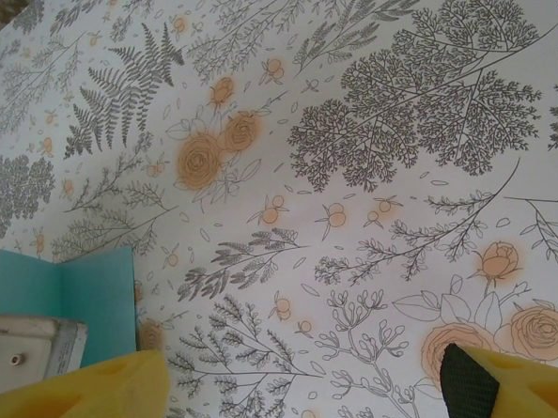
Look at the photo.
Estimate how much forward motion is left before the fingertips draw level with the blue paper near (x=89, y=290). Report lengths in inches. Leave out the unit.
7.6
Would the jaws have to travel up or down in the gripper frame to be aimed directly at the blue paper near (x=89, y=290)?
down
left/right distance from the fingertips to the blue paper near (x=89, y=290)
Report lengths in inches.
left 7.2
